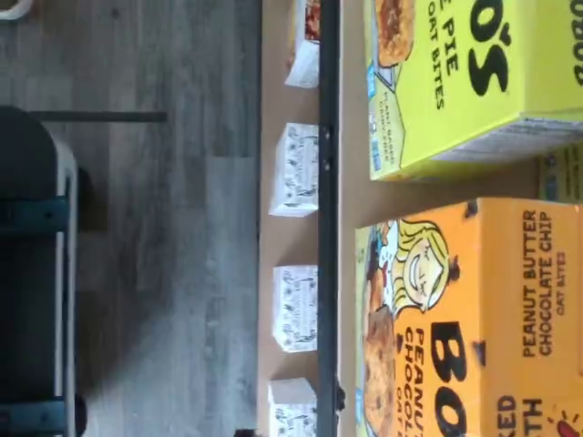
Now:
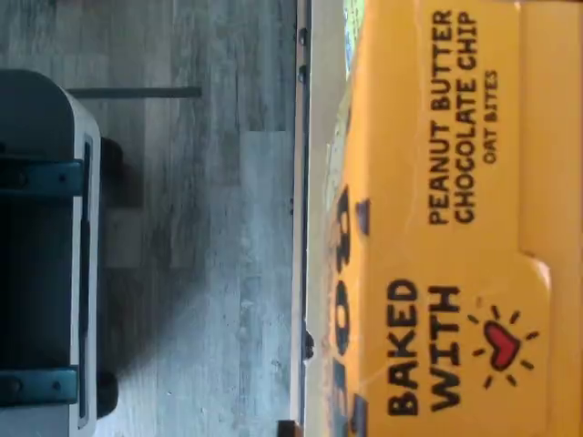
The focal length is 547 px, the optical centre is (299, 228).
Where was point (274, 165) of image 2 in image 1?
[239, 189]
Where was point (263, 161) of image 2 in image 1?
[228, 186]
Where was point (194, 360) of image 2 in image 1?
[160, 381]
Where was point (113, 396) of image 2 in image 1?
[83, 419]
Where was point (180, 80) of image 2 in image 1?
[146, 105]
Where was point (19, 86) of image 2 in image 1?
[1, 122]
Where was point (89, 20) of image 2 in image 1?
[52, 43]
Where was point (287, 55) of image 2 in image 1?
[250, 84]
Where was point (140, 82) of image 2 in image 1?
[105, 106]
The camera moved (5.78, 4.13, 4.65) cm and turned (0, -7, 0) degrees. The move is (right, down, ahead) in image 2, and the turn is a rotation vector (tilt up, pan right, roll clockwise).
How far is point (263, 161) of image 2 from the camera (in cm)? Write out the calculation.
Same point in image 1: (228, 186)
Lens distortion: small
With the camera's turn undone = (228, 186) rotated by (0, 7, 0) degrees = (295, 186)
Disparity in x = 295 - 263 = 32 px
Pixels from centre = 295 - 299 = -4 px
Depth = (focal length * move right - pixels from centre * move ahead) / disparity = (547 * 5.78 - (-4) * 4.65) / 32 = (3161.66 - (-18.6)) / 32 = 3180.26 / 32 = 99.4 cm
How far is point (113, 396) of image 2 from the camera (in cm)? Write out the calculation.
Same point in image 1: (83, 419)
Lens distortion: small
With the camera's turn undone = (83, 419) rotated by (0, 7, 0) degrees = (157, 412)
Disparity in x = 157 - 113 = 44 px
Pixels from centre = 157 - 299 = -142 px
Depth = (focal length * move right - pixels from centre * move ahead) / disparity = (547 * 5.78 - (-142) * 4.65) / 44 = (3161.66 - (-660.3)) / 44 = 3821.96 / 44 = 86.9 cm
